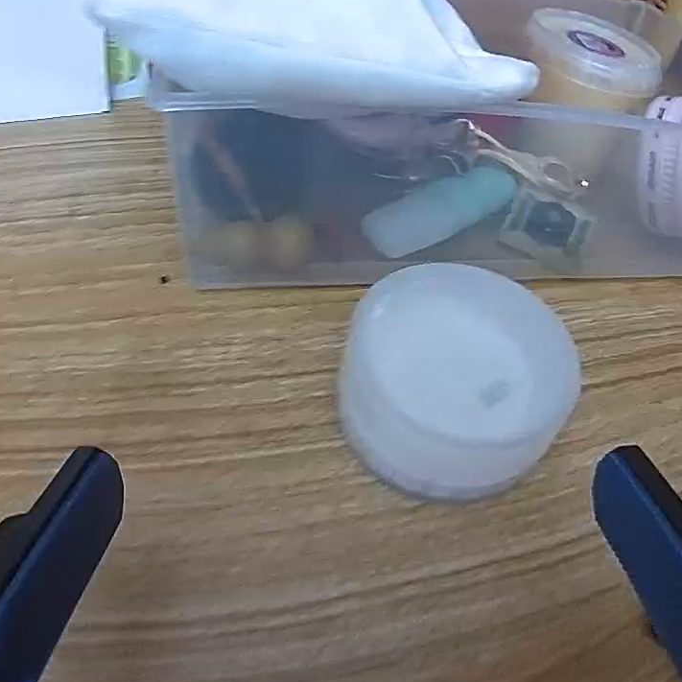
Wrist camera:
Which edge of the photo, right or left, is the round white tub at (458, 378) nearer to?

right

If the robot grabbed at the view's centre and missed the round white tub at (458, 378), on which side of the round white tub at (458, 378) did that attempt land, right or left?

left

